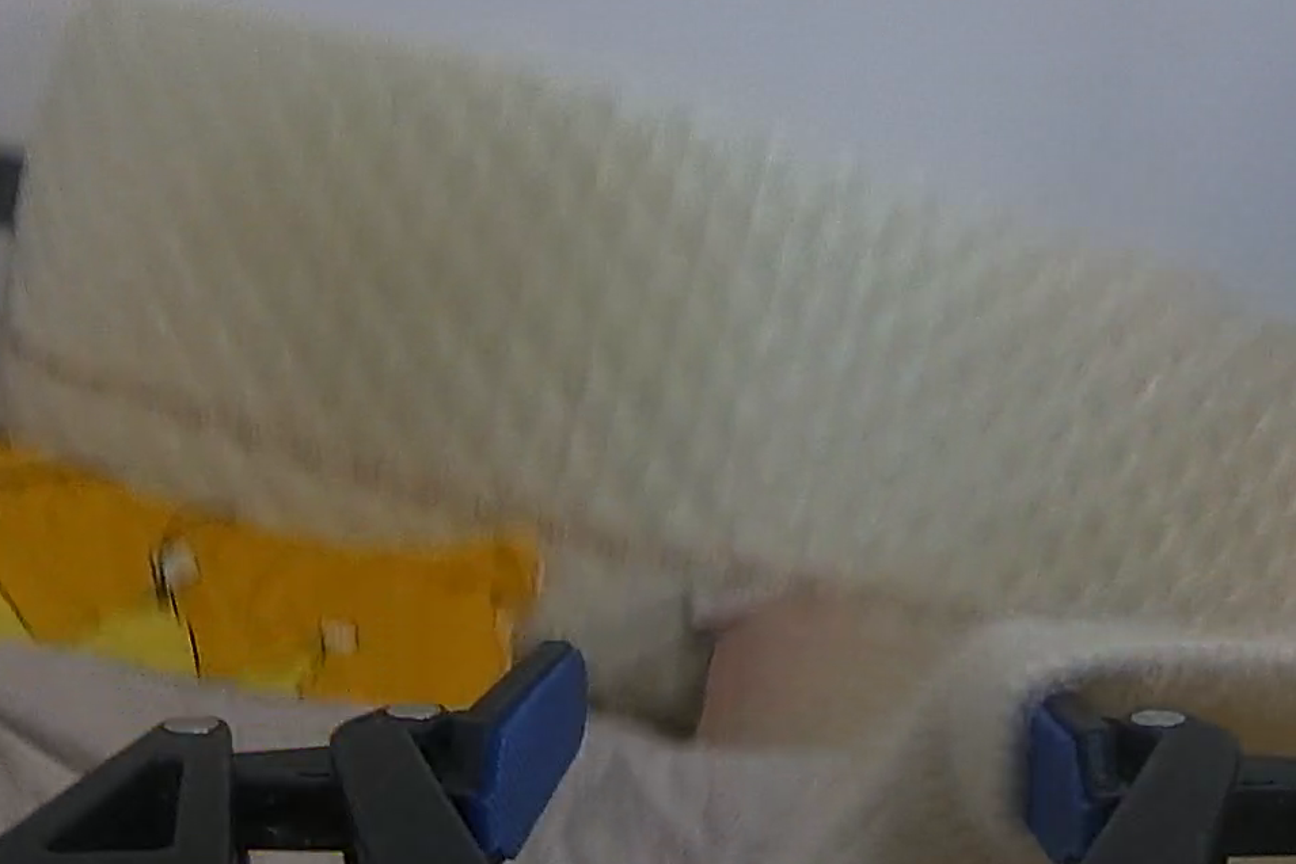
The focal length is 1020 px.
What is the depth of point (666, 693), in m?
0.904
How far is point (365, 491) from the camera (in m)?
0.846
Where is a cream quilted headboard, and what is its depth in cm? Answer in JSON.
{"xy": [329, 282], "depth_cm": 81.4}
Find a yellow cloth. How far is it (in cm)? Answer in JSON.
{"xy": [42, 551], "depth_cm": 67.0}
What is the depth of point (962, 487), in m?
0.922
